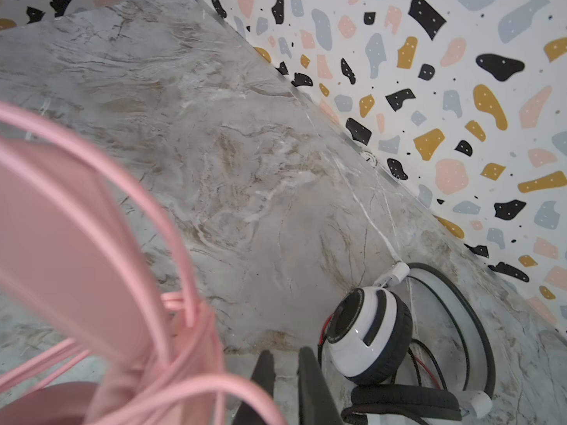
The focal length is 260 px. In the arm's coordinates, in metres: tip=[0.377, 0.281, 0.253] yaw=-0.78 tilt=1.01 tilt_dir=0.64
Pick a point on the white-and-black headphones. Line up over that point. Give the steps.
White-and-black headphones: pixel (369, 329)
Going straight down, the gripper lands at: (235, 370)
Gap right in the picture ≈ 0.121 m
Gap up in the picture ≈ 0.031 m
Picture right, in the arm's axes = (cos(yaw), sin(yaw)) = (cos(-0.78), sin(-0.78)) = (0.711, -0.703)
Picture up, in the arm's axes = (-sin(yaw), cos(yaw)) = (0.703, 0.711)
Move = gap right × picture right + gap up × picture up = 0.121 × (0.711, -0.703) + 0.031 × (0.703, 0.711) = (0.108, -0.063) m
Target = tip + move = (0.377, 0.281) + (0.108, -0.063) = (0.485, 0.218) m
Length of the move = √(0.108² + (-0.063)²) = 0.125 m
Lined up to begin with (within 0.02 m)? 0.125 ≥ 0.02, so no
